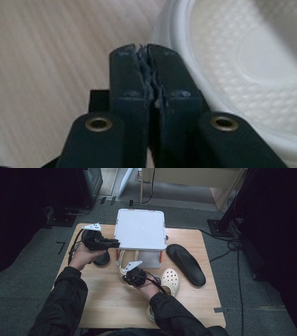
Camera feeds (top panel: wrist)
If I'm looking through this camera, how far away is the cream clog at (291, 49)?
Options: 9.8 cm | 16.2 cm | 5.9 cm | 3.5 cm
16.2 cm
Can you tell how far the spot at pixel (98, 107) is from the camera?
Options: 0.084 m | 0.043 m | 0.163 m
0.084 m
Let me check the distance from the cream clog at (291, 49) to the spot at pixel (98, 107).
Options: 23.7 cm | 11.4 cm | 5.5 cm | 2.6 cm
11.4 cm
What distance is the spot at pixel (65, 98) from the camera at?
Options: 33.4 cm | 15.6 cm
15.6 cm
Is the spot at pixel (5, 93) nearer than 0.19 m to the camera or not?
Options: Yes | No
Yes
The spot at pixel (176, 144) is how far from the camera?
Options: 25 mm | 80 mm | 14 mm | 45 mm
80 mm
